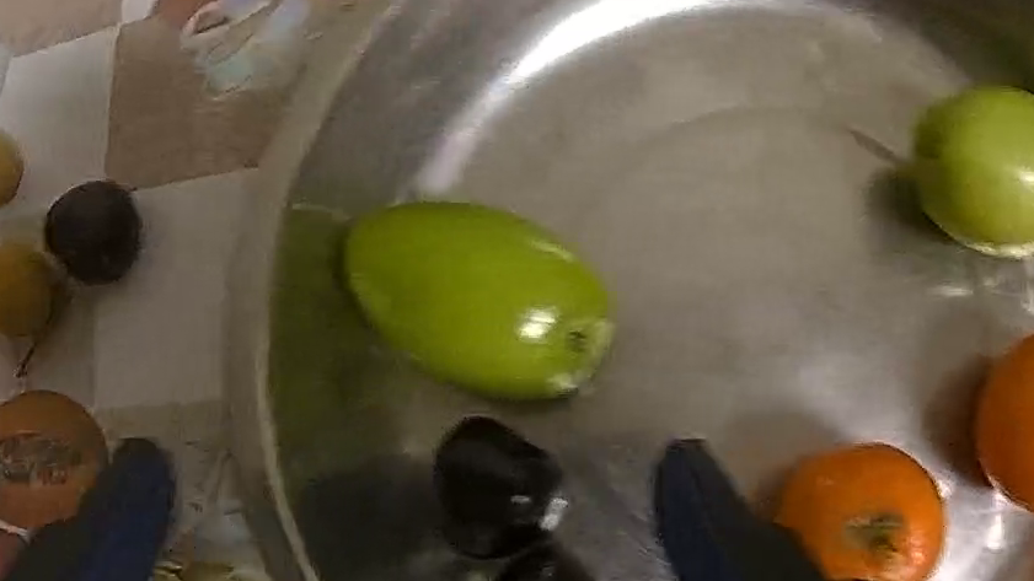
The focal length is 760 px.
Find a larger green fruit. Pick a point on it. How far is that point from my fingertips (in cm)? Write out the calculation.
Where the fingertips would meet: at (413, 458), depth ≈ 12.9 cm
Larger green fruit: at (488, 301), depth ≈ 14.4 cm
Forward = object depth − fingertip depth = 14.4 − 12.9 = 1.5 cm
Right of the fingertips ≈ 1.4 cm
Down from the fingertips ≈ -2.7 cm
Straight-line distance = √(forward² + right² + down²) = √(1.5² + 1.4² + (-2.7)²) = 3.4 cm
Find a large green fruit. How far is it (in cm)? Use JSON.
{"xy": [1008, 175], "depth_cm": 12.5}
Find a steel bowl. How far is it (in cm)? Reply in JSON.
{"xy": [687, 63], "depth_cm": 18.0}
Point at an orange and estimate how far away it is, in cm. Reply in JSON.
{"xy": [857, 507], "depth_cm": 11.6}
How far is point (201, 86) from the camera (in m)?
0.213
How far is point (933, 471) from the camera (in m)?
0.139
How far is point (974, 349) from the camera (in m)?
0.144
